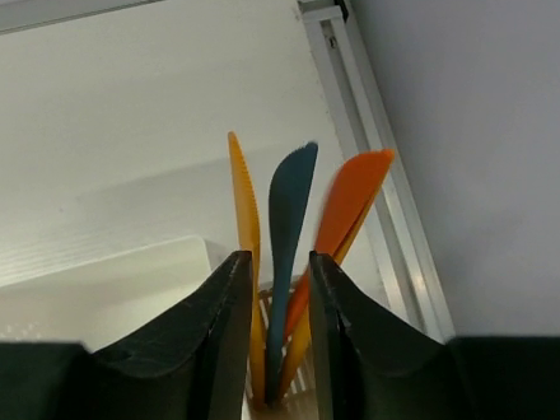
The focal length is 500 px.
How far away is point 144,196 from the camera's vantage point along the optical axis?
341 mm

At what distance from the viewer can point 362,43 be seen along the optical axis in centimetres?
40.0

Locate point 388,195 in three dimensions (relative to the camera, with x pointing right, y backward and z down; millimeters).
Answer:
(82, -379, -11)

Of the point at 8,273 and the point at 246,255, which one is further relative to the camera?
the point at 8,273

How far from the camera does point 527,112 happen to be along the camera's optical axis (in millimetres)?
241

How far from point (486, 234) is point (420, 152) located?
0.283ft

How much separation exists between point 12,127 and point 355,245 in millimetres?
253

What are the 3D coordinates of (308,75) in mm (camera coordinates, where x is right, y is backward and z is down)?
(21, -364, -98)

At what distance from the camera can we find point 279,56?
1.197 feet

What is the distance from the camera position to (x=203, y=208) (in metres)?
0.34

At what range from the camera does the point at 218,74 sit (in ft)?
1.18

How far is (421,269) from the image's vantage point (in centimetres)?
37.4

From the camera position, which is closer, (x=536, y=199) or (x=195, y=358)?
(x=195, y=358)

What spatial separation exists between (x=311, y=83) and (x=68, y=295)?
0.22 meters

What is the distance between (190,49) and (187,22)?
2.2 centimetres

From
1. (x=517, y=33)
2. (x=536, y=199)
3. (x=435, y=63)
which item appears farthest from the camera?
(x=435, y=63)

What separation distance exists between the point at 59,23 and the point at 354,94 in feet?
0.74

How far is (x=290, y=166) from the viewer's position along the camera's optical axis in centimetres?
14.9

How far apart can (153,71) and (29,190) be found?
11.8 cm

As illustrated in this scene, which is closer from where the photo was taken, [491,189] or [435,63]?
[491,189]

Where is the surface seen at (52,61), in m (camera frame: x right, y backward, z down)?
(-0.163, -0.353, -0.106)

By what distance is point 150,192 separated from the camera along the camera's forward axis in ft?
1.12

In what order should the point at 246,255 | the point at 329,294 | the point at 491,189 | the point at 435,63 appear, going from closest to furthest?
the point at 329,294 → the point at 246,255 → the point at 491,189 → the point at 435,63
